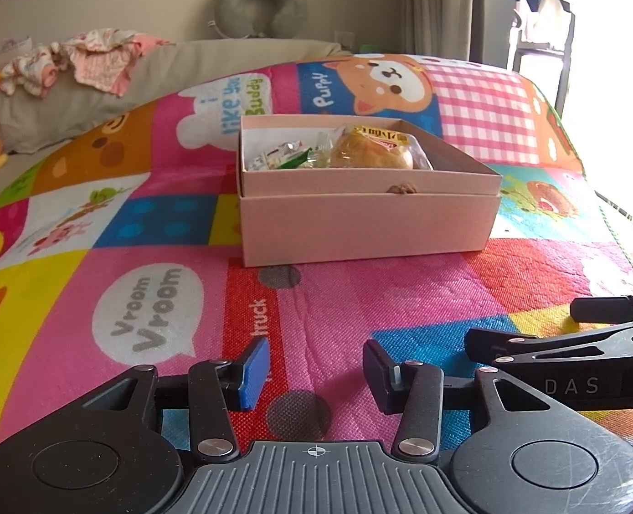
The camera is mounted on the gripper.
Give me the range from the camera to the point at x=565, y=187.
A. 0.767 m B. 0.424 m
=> B.
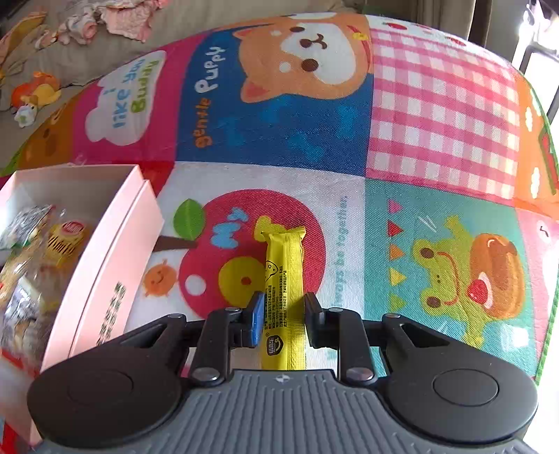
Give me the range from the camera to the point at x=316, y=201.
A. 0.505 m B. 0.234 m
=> B.
